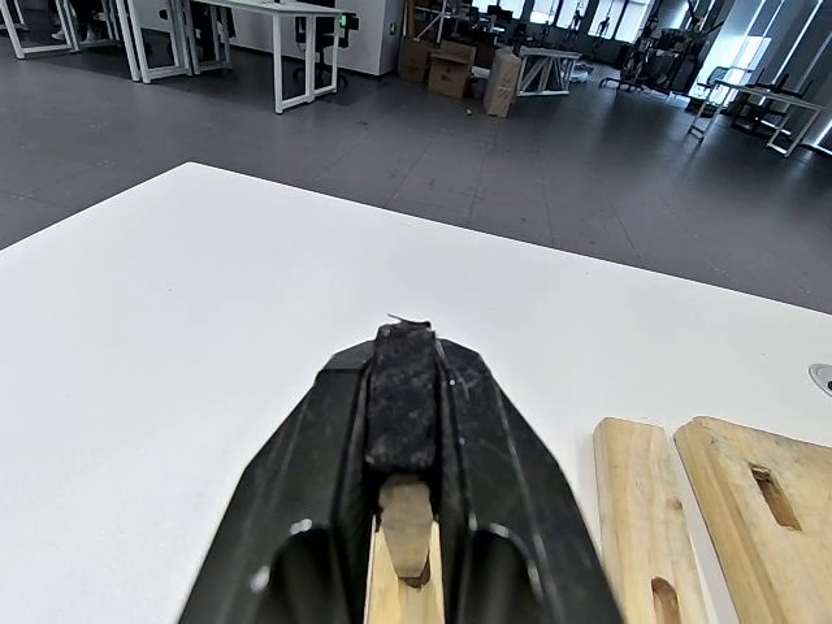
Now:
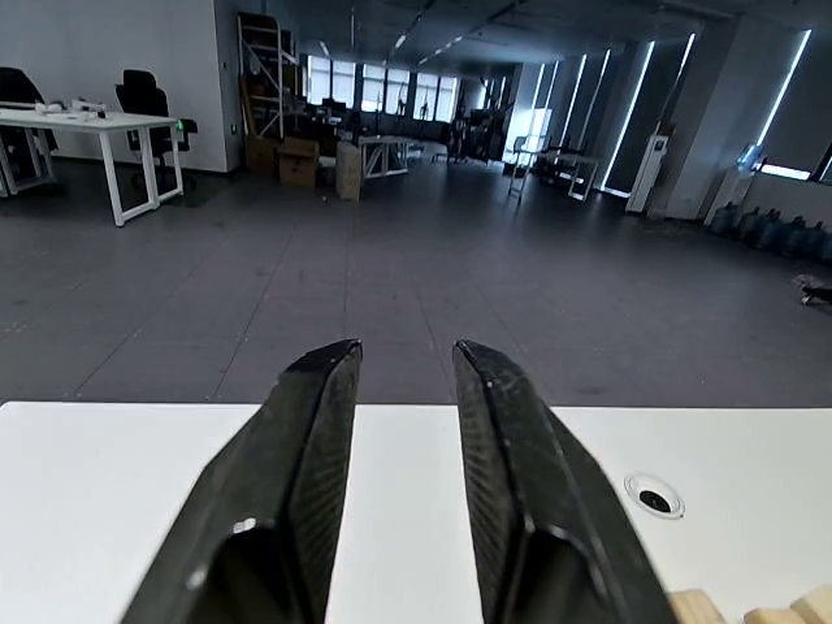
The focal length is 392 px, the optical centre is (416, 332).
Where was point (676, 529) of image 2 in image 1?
out of view
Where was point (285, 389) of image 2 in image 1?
on the gripper
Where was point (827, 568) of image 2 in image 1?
out of view
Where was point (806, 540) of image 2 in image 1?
out of view
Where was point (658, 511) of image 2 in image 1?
out of view
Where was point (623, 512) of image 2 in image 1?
on the gripper
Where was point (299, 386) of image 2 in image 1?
on the gripper
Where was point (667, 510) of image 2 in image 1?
out of view
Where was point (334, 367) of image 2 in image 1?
on the gripper
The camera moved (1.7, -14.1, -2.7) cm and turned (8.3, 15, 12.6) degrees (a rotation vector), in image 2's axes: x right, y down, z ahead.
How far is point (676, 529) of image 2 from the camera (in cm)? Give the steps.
In image 1: out of view, so can't triangulate
Depth: about 38.7 cm
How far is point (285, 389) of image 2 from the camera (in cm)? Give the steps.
In image 1: it moves with the camera, so can't triangulate
Depth: about 7.0 cm
